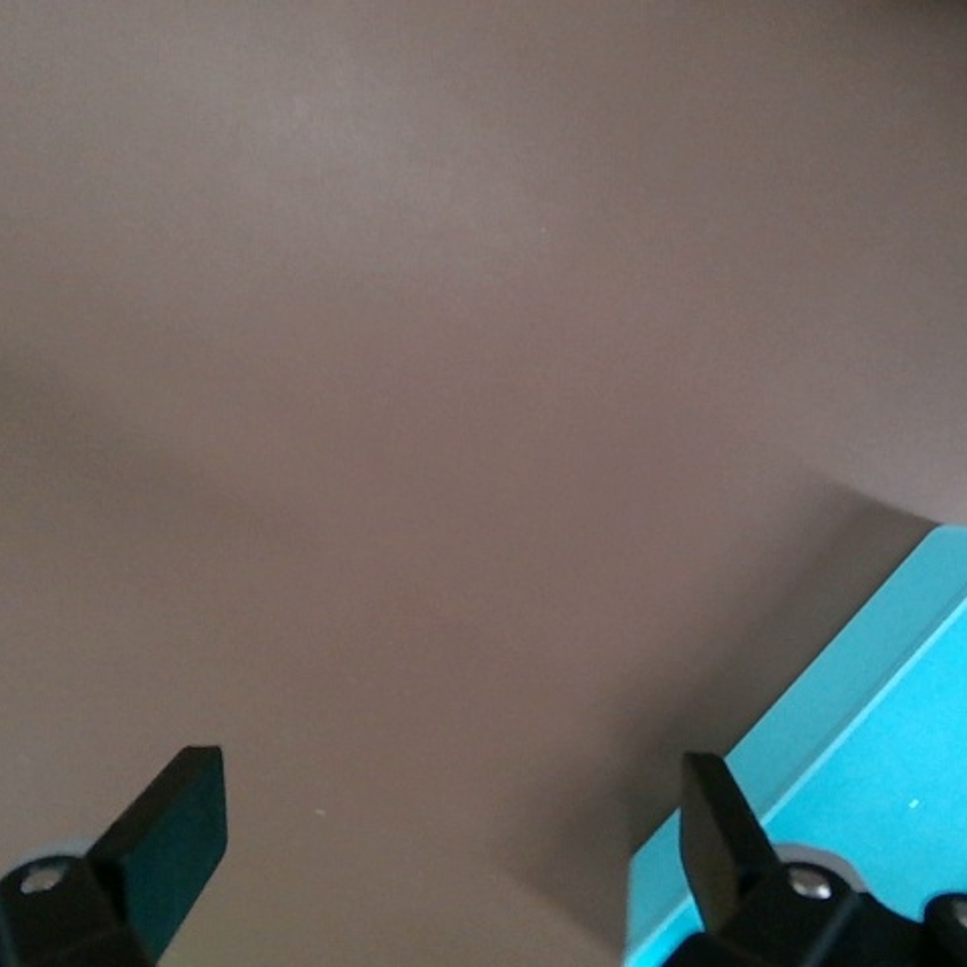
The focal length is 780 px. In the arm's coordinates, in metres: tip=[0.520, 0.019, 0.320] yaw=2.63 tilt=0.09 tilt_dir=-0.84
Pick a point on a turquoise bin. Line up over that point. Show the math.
Turquoise bin: pixel (959, 746)
Where the gripper would land: (531, 536)
Offset right in the picture ≈ 0.261 m
Offset up in the picture ≈ -0.132 m
Picture right, in the arm's axes = (cos(yaw), sin(yaw)) = (cos(2.63), sin(2.63)) = (-0.872, 0.490)
Picture up, in the arm's axes = (-sin(yaw), cos(yaw)) = (-0.490, -0.872)
Move = offset right × picture right + offset up × picture up = 0.261 × (-0.872, 0.490) + (-0.132) × (-0.490, -0.872) = (-0.163, 0.243) m
Goal = tip + move = (0.520, 0.019) + (-0.163, 0.243) = (0.357, 0.262) m
Length of the move = √((-0.163)² + 0.243²) = 0.293 m
Lined up already (within 0.02 m)? 0.293 ≥ 0.02, so no
